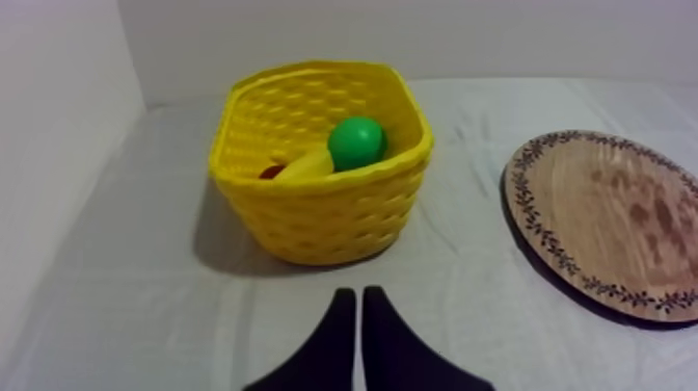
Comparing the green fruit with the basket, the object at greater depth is the green fruit.
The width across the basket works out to 0.174 m.
